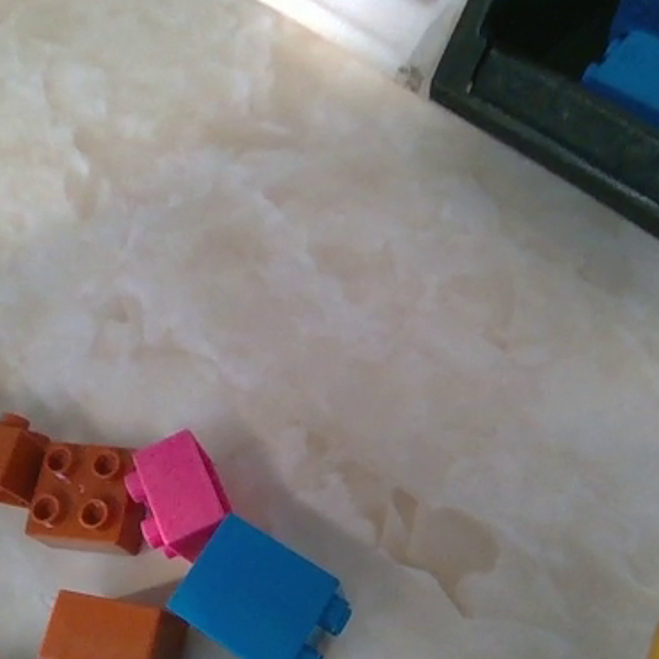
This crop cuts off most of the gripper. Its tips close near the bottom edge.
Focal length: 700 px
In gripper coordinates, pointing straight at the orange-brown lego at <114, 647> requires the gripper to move down.
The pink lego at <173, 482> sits 0.12 m from the gripper's fingertips.
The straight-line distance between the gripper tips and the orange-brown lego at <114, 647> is 0.12 m.
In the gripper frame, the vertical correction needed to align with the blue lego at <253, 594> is 0.06 m down.
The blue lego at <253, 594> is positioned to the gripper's left.
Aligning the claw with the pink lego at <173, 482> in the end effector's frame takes 0.04 m left and 0.04 m down.
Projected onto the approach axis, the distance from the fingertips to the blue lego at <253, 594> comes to 0.08 m.
